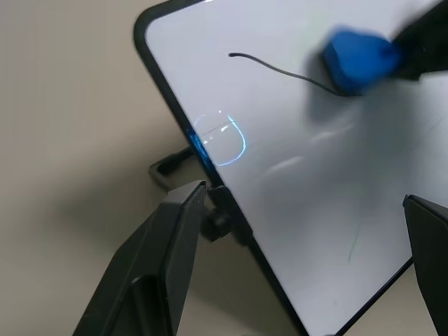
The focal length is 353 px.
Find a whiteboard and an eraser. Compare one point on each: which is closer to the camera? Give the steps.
Whiteboard: at (410, 156), depth: about 24.5 cm
Eraser: at (357, 59), depth: about 19.3 cm
Comparison: 19.3 < 24.5
Answer: eraser
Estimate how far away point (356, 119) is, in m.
0.214
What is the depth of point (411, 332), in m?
0.246
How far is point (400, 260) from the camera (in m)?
0.249
